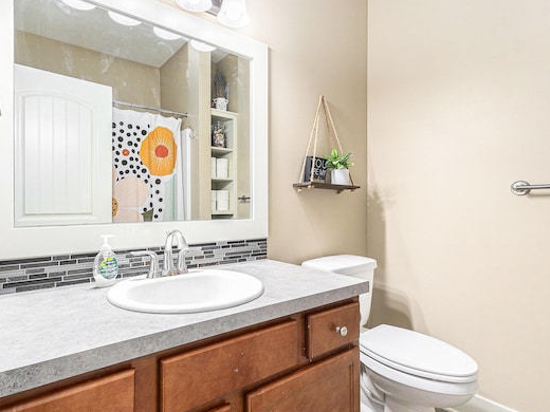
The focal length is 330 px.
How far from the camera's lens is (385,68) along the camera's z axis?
210 centimetres

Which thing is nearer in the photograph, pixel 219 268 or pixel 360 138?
pixel 219 268

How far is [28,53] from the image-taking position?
986 millimetres

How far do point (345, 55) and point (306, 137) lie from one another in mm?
628

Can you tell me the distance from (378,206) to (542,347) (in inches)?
39.7

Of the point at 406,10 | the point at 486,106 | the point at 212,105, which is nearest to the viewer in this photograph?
the point at 212,105

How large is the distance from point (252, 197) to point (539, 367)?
1480 millimetres

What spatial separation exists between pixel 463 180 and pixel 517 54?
0.60 metres

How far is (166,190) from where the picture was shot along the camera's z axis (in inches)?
50.2

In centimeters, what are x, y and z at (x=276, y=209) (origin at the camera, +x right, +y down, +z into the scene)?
(0, 2, 165)

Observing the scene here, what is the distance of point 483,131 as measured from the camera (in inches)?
67.0

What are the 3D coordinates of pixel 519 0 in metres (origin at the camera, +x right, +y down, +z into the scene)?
(1.11, -0.94, 1.61)

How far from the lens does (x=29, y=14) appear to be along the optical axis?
99 cm

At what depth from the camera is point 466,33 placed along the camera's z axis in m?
1.76

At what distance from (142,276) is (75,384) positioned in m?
0.58

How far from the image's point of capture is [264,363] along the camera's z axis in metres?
0.87

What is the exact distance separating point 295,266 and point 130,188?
0.73 meters

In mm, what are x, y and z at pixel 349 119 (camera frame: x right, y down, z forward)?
(448, -522, 2061)

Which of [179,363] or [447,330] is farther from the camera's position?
[447,330]

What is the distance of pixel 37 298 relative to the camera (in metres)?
0.90

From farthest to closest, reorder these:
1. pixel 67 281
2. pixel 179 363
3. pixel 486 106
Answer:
pixel 486 106, pixel 67 281, pixel 179 363

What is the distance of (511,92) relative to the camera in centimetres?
162

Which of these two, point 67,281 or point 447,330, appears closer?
point 67,281
